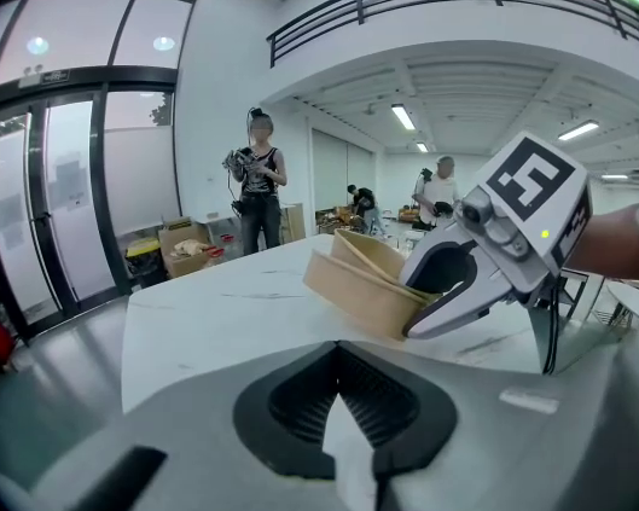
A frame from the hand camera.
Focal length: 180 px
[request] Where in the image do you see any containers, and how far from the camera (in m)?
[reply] column 358, row 282, 0.17 metres
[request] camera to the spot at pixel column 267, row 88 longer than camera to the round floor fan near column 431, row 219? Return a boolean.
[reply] not in the image
